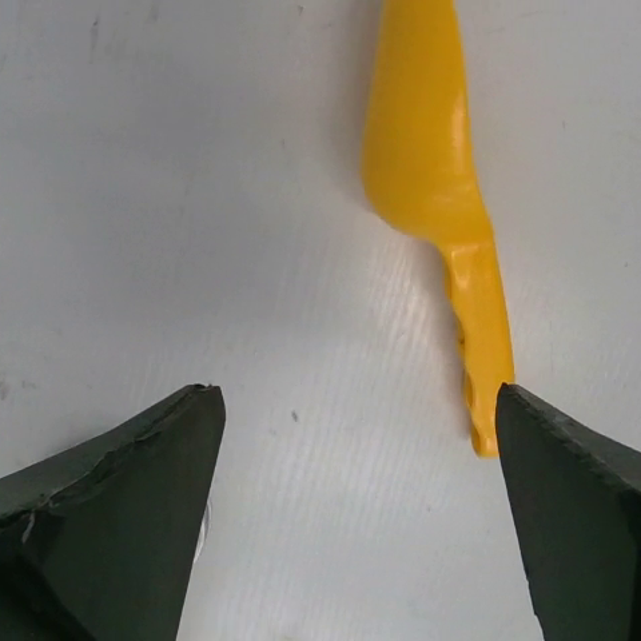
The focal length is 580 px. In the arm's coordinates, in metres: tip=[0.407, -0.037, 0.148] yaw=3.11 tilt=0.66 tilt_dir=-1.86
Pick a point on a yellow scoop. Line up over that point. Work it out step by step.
Yellow scoop: at (418, 174)
Where the gripper would land: (305, 299)
Gap right in the image ≈ 0.038 m
Gap up in the image ≈ 0.057 m
Image right, in the arm's axes = (cos(yaw), sin(yaw)) = (cos(3.11), sin(3.11)) = (-1.000, 0.032)
Image up, in the arm's axes = (-sin(yaw), cos(yaw)) = (-0.032, -1.000)
Move = gap right × image right + gap up × image up = 0.038 × (-1.000, 0.032) + 0.057 × (-0.032, -1.000) = (-0.040, -0.056) m
New position = tip + move = (0.407, -0.037) + (-0.040, -0.056) = (0.367, -0.093) m
Distance to move = √((-0.040)² + (-0.056)²) = 0.069 m
Lined up to begin with (within 0.02 m)? 0.069 ≥ 0.02, so no
